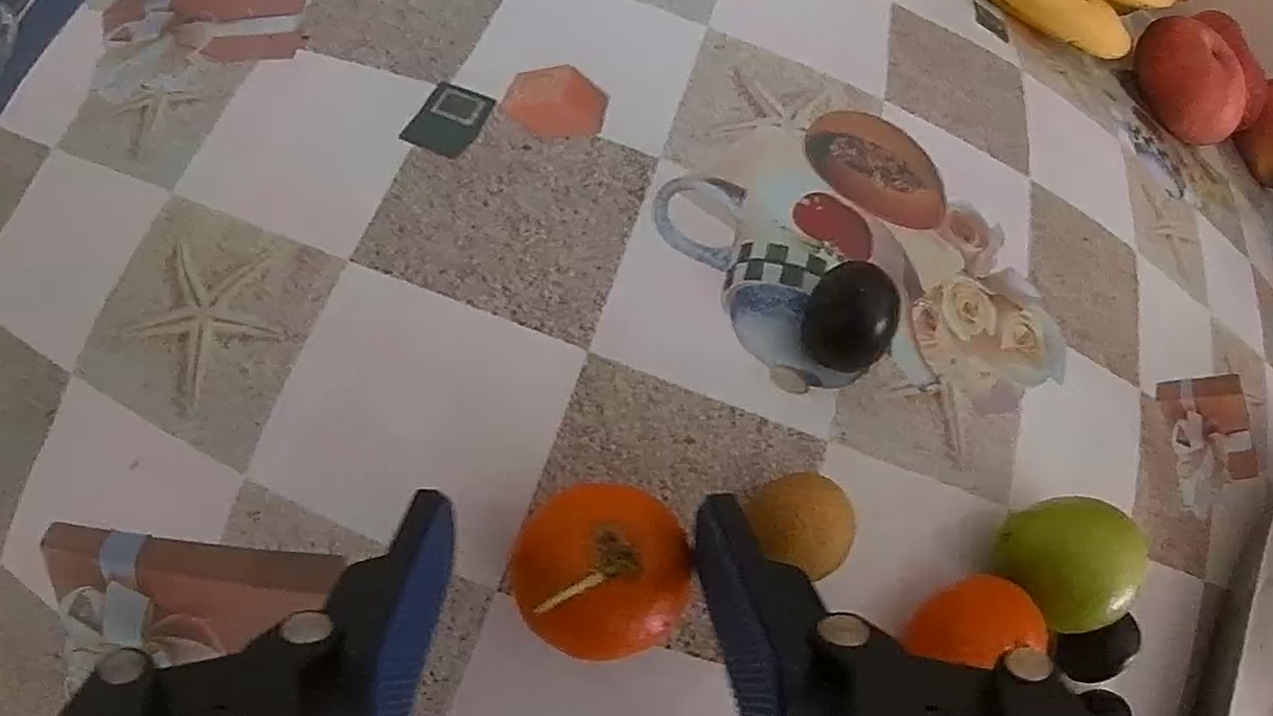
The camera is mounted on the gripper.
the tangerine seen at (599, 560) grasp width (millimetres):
36
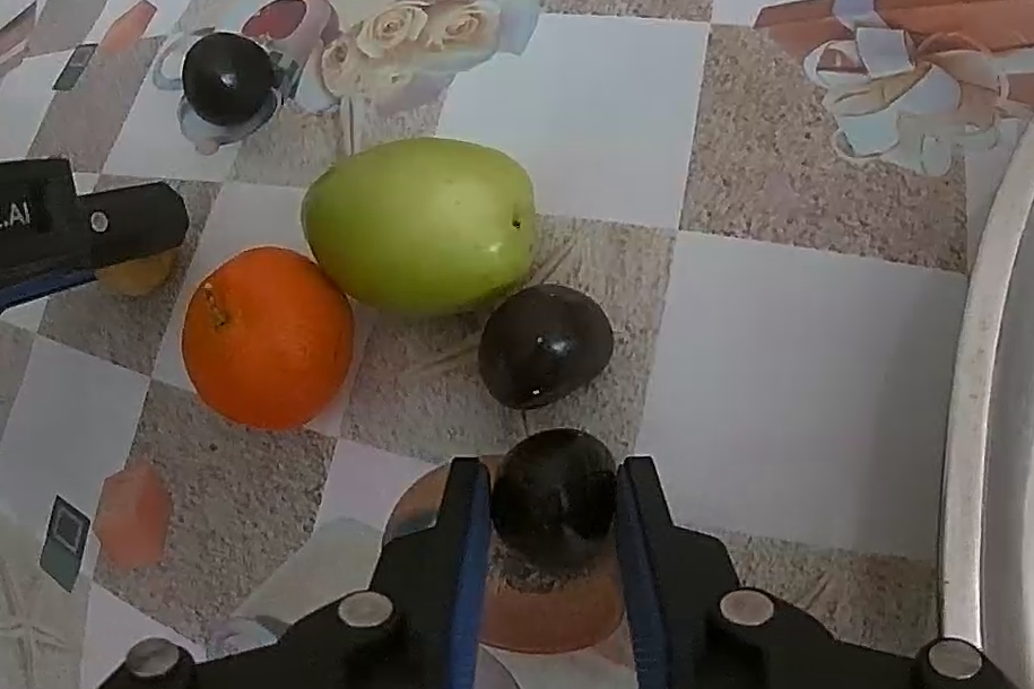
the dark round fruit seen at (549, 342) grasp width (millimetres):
26
